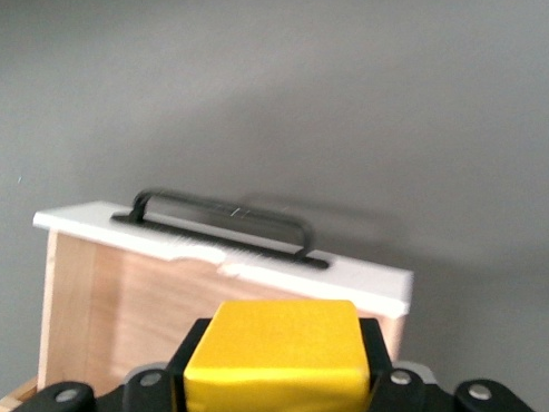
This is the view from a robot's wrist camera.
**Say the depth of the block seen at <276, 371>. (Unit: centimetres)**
approx. 11.2 centimeters

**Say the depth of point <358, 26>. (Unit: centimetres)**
approx. 42.8 centimeters

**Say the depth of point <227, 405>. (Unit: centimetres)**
approx. 11.3 centimeters

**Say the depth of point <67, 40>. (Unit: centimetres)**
approx. 55.0 centimeters

